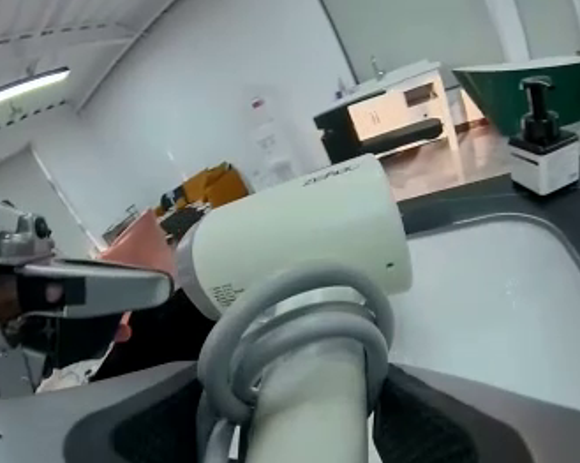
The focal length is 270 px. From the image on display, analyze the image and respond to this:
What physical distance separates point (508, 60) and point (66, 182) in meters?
5.949

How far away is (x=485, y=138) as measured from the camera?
206.1cm

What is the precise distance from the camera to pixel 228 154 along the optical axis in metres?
3.399

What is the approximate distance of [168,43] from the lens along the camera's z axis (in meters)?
2.761

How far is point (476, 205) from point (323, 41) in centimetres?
280.4

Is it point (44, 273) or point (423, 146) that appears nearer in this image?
point (44, 273)

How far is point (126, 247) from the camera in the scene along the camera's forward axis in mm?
1072

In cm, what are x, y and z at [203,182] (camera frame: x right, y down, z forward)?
(-114.3, -65.5, 343.3)

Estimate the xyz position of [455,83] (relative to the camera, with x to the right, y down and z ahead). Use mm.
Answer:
(1661, -1497, 2244)

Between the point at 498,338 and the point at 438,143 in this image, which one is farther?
the point at 438,143

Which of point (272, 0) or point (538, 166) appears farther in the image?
point (272, 0)

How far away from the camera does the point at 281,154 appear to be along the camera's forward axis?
2884mm

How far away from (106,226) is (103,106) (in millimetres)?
1946

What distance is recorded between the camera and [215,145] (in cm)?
337.6

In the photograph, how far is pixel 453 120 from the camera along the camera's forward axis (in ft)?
7.691

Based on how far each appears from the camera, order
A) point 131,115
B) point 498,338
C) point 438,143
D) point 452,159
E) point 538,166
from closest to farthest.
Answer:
point 498,338 → point 538,166 → point 452,159 → point 438,143 → point 131,115

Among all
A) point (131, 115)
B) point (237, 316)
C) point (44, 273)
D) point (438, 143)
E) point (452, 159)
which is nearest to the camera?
point (237, 316)

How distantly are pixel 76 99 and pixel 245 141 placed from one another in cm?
316.5

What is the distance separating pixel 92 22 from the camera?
208.8cm

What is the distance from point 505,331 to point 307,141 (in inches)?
119.42

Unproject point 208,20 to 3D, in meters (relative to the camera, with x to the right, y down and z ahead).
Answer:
(-0.918, -2.388, 2.509)

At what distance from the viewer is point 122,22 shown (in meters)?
2.451

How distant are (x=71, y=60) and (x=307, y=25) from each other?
298.9 centimetres
